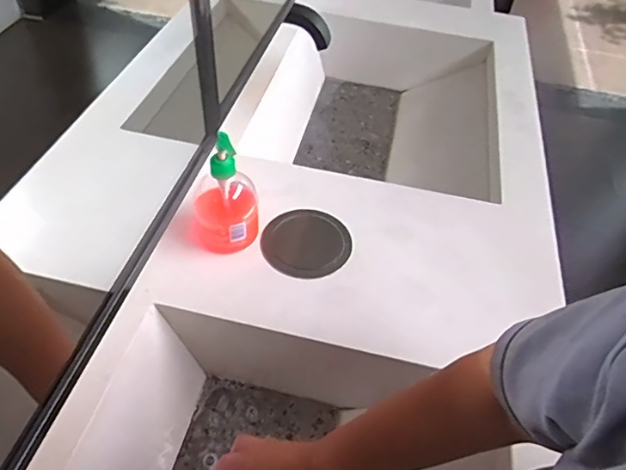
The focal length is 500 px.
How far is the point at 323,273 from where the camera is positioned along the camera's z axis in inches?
25.63

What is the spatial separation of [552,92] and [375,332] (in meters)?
2.062

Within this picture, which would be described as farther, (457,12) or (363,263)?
(457,12)

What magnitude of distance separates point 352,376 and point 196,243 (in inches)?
10.94

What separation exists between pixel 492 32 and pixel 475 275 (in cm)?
70.5

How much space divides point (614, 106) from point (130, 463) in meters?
2.579

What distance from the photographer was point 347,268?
25.65 inches

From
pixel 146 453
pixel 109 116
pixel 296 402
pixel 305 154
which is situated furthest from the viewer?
pixel 305 154

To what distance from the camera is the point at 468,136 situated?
1136 mm

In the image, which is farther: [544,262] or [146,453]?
[544,262]

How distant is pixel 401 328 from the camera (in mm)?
648

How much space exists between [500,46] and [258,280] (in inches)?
32.42

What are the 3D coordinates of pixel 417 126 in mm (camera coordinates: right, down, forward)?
(243, -251, 1158)

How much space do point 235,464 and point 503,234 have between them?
503 mm

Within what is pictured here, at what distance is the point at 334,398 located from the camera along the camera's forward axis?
27.52 inches

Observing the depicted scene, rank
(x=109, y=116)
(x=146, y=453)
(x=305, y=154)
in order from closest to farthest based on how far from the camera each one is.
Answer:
(x=146, y=453)
(x=109, y=116)
(x=305, y=154)

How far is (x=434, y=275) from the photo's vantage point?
0.679 meters

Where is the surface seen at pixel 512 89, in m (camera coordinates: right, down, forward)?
(0.405, -0.294, 1.009)

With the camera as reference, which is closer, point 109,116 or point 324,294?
point 324,294

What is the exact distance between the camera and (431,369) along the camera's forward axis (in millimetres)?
585

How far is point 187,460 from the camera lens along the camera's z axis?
2.126 feet

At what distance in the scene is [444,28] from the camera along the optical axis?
112.5cm

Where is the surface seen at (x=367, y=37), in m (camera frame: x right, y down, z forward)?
(0.134, -0.486, 1.226)
